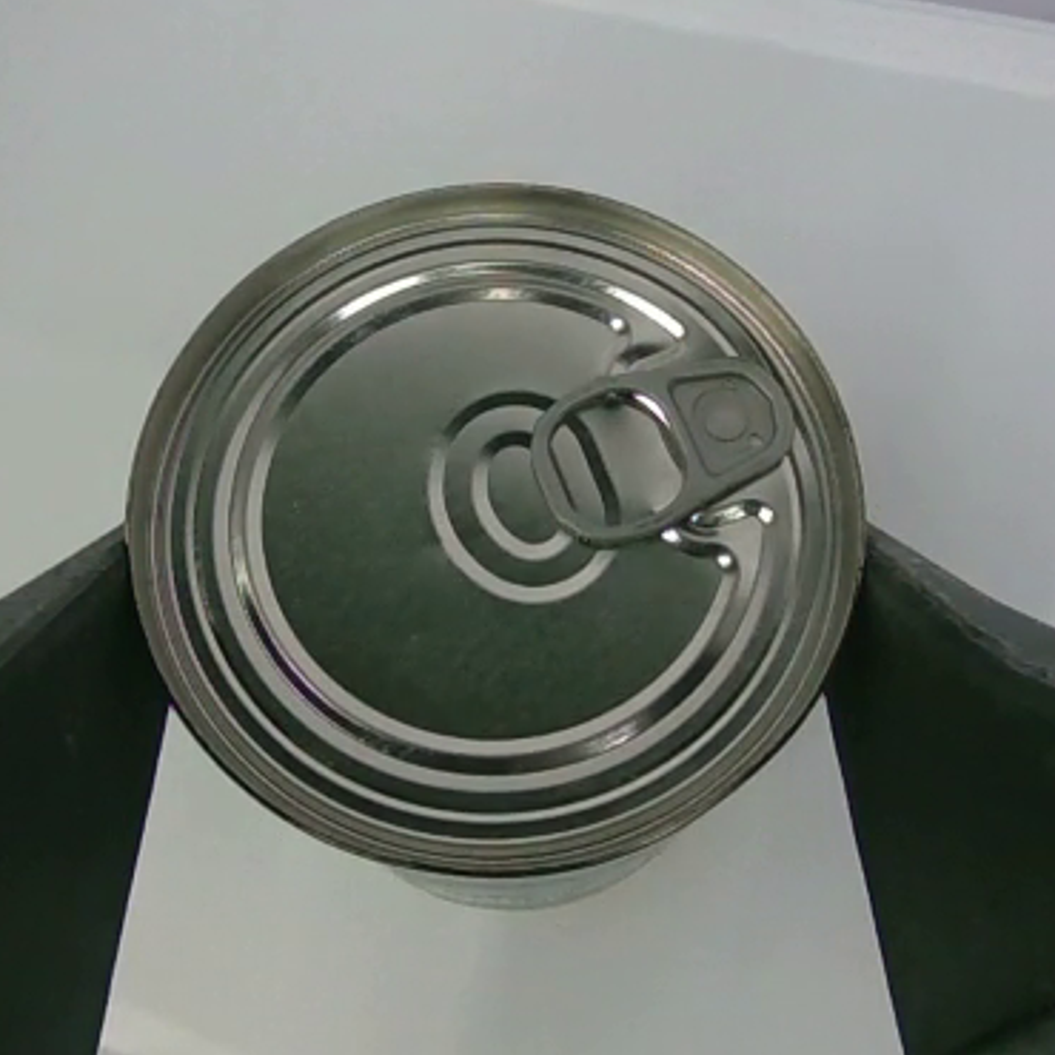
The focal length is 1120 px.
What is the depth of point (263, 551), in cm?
12.8
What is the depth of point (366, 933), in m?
0.21
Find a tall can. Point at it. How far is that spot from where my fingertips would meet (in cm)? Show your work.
Where the fingertips would meet: at (496, 551), depth ≈ 14.9 cm
Tall can: at (494, 528), depth ≈ 12.9 cm
Ahead = object depth - fingertip depth = 12.9 - 14.9 = -2.0 cm
Right of the fingertips ≈ 0.0 cm
Down from the fingertips ≈ -0.5 cm
Straight-line distance = √(ahead² + right² + down²) = √((-2.0)² + 0.0² + (-0.5)²) = 2.1 cm
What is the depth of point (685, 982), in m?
0.20
